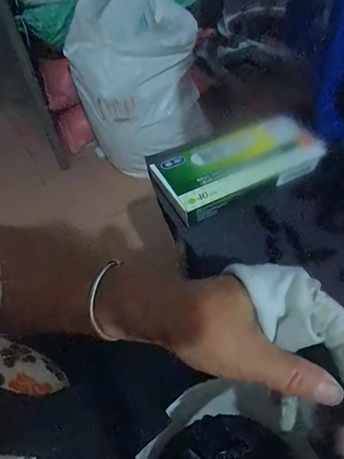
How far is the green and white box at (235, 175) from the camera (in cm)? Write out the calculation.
Endpoints: (165, 196), (309, 130)
Actual size ≈ 17.6 cm
Size in pixels = √((309 − 165)² + (196 − 130)²) = 158 px
Focal length ≈ 340 px
Depth = focal length × actual size / size in pixels = 340 × 17.6 / 158 = 37.9 cm
